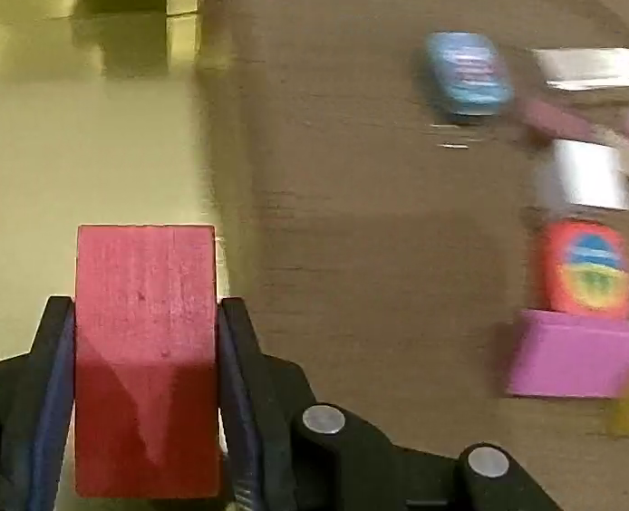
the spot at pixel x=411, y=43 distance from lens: 24.9 cm
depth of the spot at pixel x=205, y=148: 20.8 cm
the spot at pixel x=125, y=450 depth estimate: 9.8 cm
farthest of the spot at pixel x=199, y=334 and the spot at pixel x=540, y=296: the spot at pixel x=540, y=296
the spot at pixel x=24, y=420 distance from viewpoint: 7.0 cm
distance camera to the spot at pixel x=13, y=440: 6.6 cm
